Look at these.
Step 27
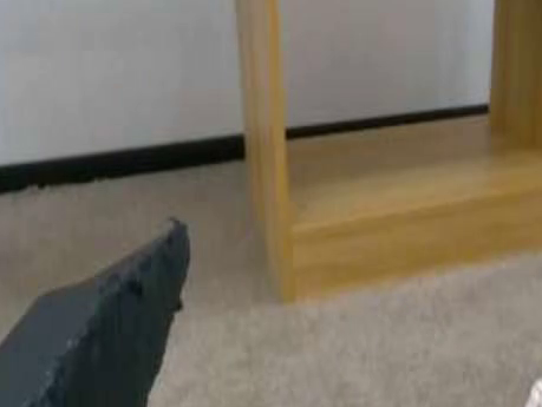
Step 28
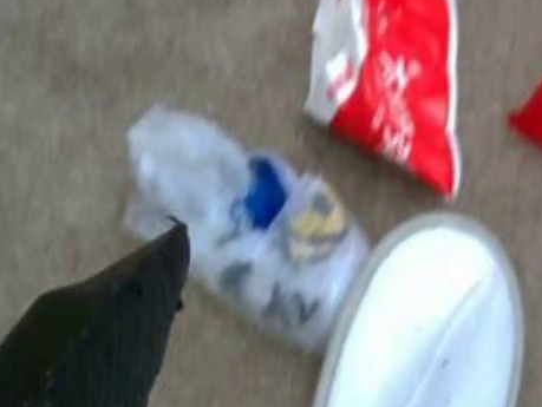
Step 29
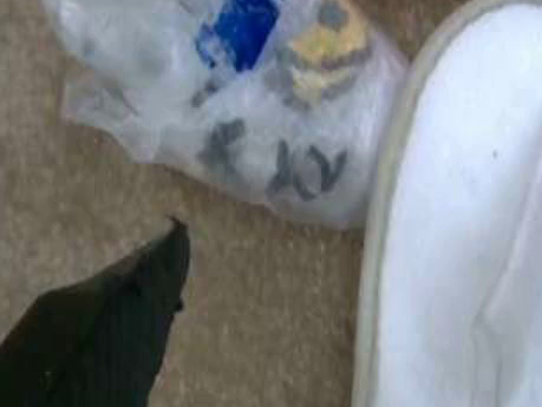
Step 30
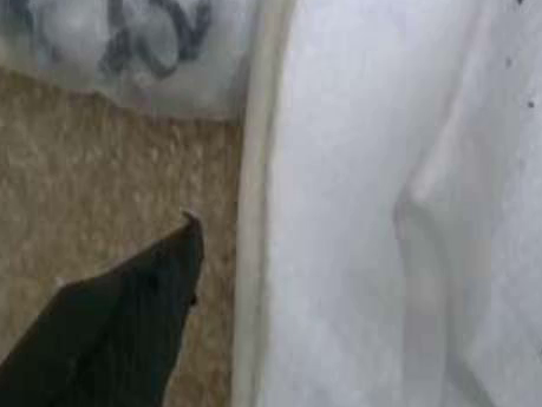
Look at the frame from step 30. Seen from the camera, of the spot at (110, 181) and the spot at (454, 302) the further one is the spot at (110, 181).
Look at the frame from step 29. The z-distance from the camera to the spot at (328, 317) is 0.8 feet.
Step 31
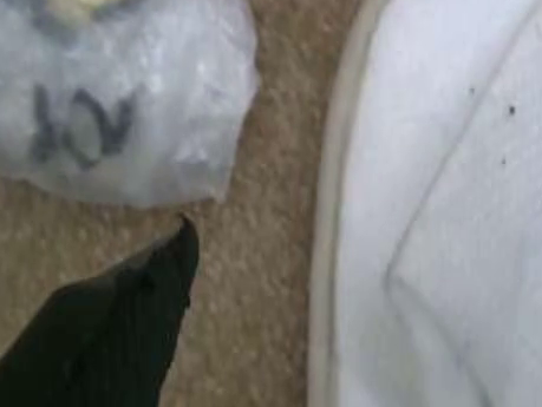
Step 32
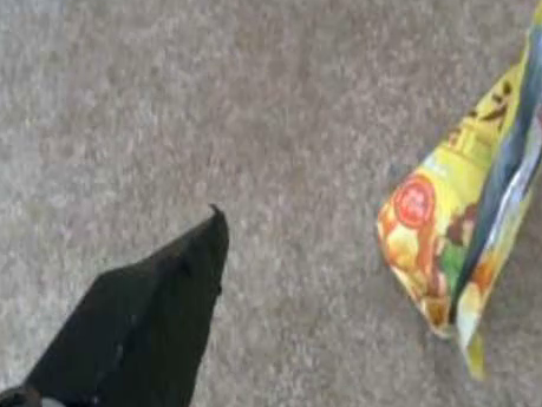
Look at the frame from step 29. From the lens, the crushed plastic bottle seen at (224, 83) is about 0.8 feet away.
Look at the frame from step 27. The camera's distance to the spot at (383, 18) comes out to 4.8 feet.
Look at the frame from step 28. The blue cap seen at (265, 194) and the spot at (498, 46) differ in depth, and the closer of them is the blue cap seen at (265, 194).
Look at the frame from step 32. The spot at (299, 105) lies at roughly 0.9 feet from the camera.
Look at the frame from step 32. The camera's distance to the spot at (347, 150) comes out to 0.8 feet.
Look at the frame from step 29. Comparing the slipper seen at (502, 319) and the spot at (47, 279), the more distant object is the spot at (47, 279).
